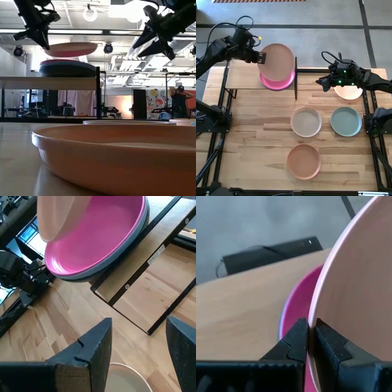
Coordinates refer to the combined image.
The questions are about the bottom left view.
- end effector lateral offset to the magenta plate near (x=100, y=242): Left 0.048m.
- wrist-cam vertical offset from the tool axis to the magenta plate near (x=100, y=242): Up 0.034m.
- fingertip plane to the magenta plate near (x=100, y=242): 0.210m.
